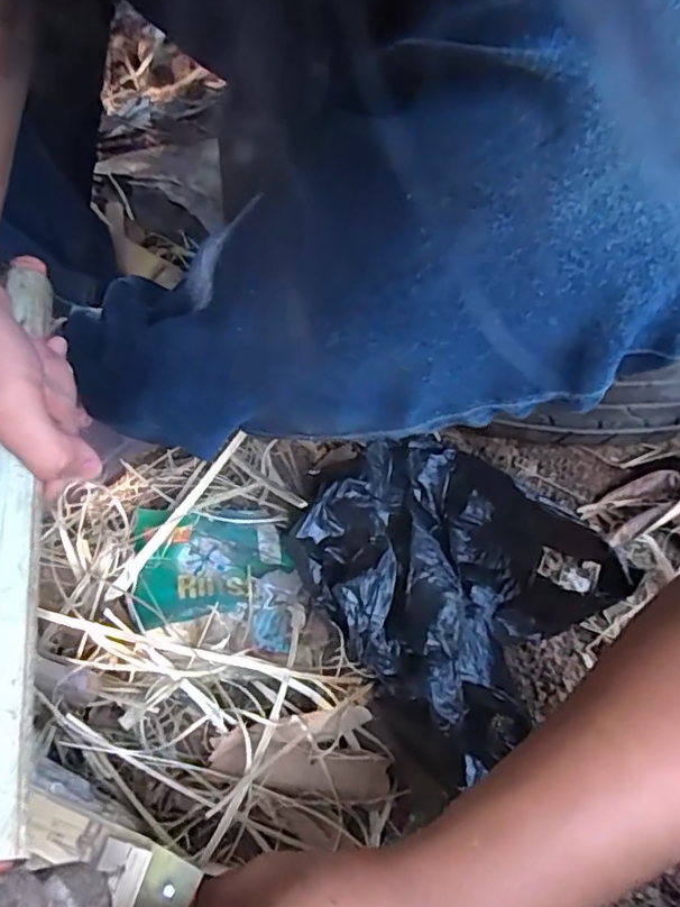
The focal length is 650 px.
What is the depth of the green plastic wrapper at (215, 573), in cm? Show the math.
Opposite edges: (130, 589), (301, 588)
Physical size ~ 11.7 cm
Size in the image = sqrt((301 - 130)**2 + (589 - 588)**2) = 171 px
Distance from the camera = focal length * physical size / size in the image = 650 * 11.7 / 171 = 44.5 cm
